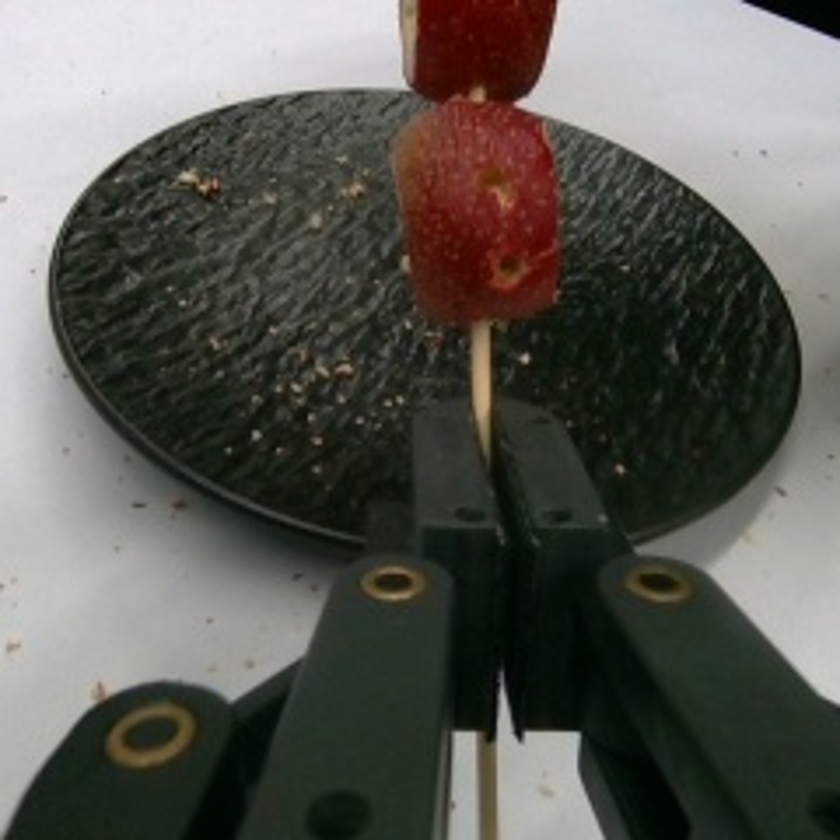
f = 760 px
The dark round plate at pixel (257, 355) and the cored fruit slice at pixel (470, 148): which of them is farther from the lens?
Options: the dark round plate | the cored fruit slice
the dark round plate
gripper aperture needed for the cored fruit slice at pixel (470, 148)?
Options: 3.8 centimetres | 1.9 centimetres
1.9 centimetres
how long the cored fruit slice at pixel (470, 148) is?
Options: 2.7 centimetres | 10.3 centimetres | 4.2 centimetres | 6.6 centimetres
2.7 centimetres
